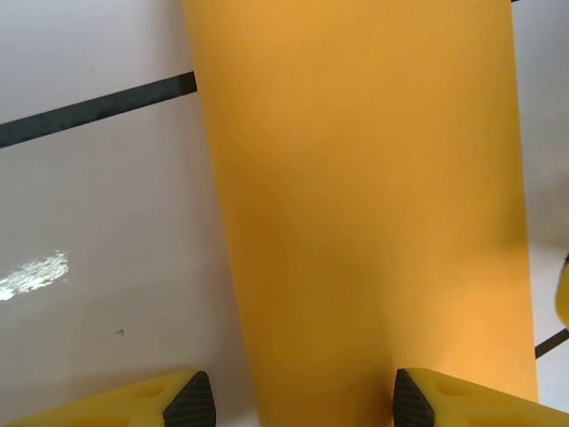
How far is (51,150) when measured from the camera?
8.0cm

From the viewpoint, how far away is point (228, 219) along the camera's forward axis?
0.089 meters

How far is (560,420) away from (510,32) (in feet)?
0.312

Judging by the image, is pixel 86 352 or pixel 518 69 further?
pixel 518 69

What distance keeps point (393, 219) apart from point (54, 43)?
0.079m

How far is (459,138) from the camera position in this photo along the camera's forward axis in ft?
0.356

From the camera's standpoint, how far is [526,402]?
0.229ft

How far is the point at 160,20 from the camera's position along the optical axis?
0.085 metres

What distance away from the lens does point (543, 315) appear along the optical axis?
0.124 meters

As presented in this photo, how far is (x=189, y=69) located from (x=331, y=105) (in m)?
0.031

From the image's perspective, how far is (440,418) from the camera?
6.5 centimetres

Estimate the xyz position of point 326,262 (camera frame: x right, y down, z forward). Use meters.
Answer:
(0.010, 0.011, 0.095)

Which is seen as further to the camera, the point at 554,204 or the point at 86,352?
the point at 554,204

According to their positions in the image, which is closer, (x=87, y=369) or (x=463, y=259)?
(x=87, y=369)

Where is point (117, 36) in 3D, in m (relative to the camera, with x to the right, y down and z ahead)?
(-0.032, -0.034, 0.083)

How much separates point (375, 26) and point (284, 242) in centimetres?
5.3

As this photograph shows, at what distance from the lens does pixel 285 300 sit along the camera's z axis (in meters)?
0.093

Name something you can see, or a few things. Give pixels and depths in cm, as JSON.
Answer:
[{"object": "sheet", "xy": [360, 186], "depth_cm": 9.8}]
